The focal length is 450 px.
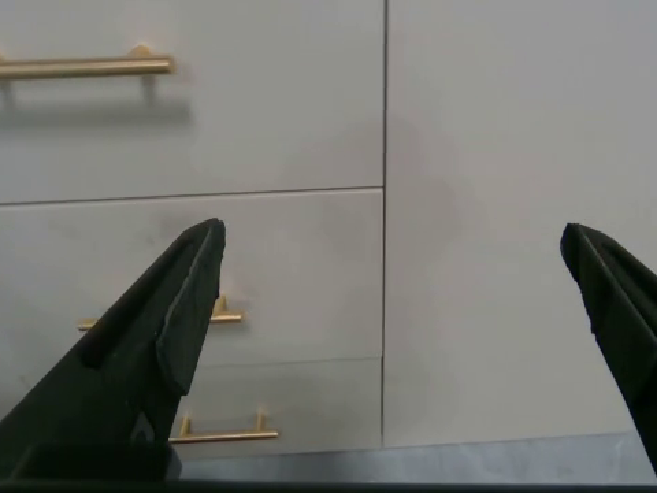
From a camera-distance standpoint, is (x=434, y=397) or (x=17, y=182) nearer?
(x=17, y=182)

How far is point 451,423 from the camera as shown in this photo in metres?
0.611

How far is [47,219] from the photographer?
364 millimetres

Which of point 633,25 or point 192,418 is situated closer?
point 633,25

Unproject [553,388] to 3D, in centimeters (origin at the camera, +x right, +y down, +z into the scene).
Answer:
(29.3, 18.5, 55.7)

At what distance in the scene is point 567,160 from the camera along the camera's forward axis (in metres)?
0.320

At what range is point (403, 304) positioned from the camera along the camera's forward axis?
43.2cm

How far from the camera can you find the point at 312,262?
39.3 centimetres

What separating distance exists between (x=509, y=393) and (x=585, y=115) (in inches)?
15.36

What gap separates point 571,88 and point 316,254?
0.228 meters

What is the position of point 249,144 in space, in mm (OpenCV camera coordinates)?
(-54, -71, 316)

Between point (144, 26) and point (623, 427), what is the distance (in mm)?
815

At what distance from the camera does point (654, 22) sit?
0.822ft

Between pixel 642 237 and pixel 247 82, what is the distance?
35.8cm

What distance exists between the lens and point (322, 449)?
663 mm

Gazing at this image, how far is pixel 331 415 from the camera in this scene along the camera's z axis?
1.924 ft

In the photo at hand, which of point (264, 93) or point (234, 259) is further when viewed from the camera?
point (234, 259)
